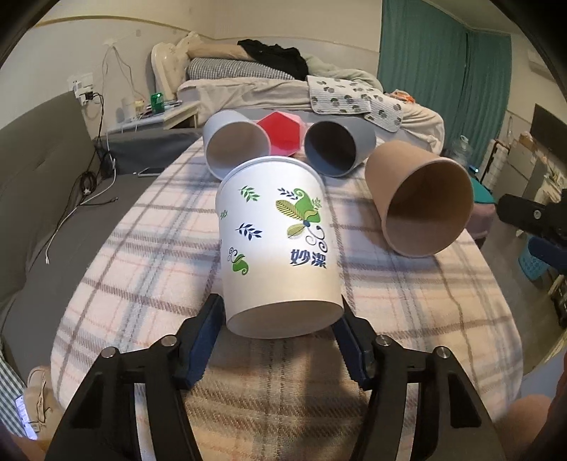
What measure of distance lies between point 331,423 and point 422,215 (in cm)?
19.6

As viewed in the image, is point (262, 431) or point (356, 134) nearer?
point (262, 431)

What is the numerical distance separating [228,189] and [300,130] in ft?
0.623

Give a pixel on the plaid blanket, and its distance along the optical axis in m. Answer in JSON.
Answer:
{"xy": [408, 301], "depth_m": 0.129}

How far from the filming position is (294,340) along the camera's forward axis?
11.2 cm

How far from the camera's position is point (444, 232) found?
153 millimetres

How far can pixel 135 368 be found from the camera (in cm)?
5.9

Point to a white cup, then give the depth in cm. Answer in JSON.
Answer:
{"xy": [234, 142], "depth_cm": 22.3}

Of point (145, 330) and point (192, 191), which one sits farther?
point (192, 191)

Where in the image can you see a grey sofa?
(39, 184)

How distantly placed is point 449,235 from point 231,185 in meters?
0.183

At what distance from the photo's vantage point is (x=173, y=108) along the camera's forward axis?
2.993ft

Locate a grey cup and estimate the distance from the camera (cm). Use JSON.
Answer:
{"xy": [337, 147], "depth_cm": 26.7}

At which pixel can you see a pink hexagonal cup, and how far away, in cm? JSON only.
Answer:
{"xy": [284, 133], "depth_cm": 25.7}

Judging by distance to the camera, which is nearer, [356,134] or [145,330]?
[145,330]

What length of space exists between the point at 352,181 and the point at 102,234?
596 mm

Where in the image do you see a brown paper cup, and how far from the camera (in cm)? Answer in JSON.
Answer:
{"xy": [418, 199], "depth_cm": 19.2}

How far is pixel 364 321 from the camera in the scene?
0.088 m

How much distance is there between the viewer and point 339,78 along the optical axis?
52.06 inches

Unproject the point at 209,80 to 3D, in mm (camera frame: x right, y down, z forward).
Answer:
(-452, -1118, 1144)

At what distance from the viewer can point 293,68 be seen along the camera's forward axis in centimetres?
118.6

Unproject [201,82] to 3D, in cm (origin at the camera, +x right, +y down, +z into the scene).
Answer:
(-50.1, -109.6, 112.7)

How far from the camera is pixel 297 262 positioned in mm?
83
